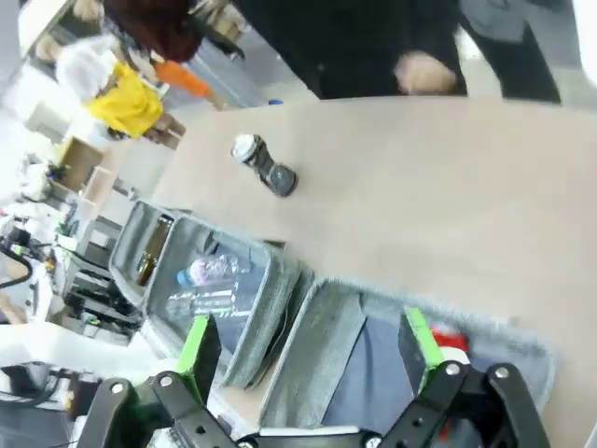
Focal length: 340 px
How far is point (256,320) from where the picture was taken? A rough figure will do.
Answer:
~45 cm.
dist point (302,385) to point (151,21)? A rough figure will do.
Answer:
~197 cm.
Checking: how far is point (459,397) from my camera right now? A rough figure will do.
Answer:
~9 cm.
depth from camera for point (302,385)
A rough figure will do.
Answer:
~42 cm.
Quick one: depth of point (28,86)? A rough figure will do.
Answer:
~347 cm.
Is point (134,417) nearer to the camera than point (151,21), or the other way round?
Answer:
Point (134,417).
